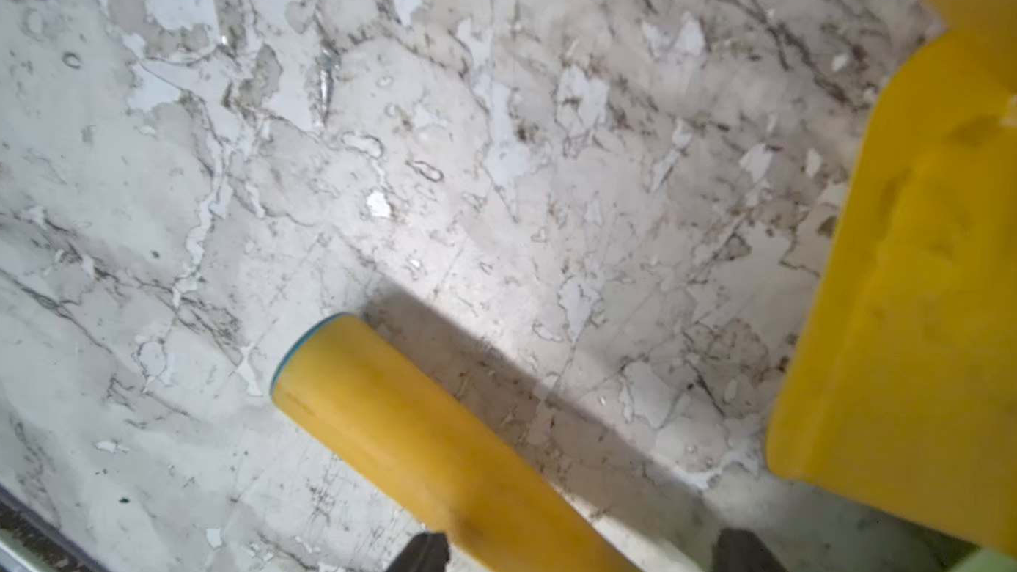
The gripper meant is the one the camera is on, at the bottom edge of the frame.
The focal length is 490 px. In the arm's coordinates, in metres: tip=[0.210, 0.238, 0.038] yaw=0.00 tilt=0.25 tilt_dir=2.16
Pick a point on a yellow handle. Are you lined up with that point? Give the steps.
Yellow handle: at (347, 388)
Where the gripper would land: (590, 460)
Error right in the image ≈ -0.051 m
Error up in the image ≈ 0.026 m
Image right, in the arm's axes = (cos(yaw), sin(yaw)) = (cos(0.00), sin(0.00)) = (1.000, 0.000)
Image up, in the arm's axes = (-sin(yaw), cos(yaw)) = (0.000, 1.000)
Move = error right · image right + error up · image up = -0.051 · (1.000, 0.000) + 0.026 · (0.000, 1.000) = (-0.051, 0.026) m
New position = tip + move = (0.210, 0.238) + (-0.051, 0.026) = (0.159, 0.264) m
Length of the move = √((-0.051)² + 0.026²) = 0.057 m
Lined up (within 0.02 m)? 0.057 ≥ 0.02, so no
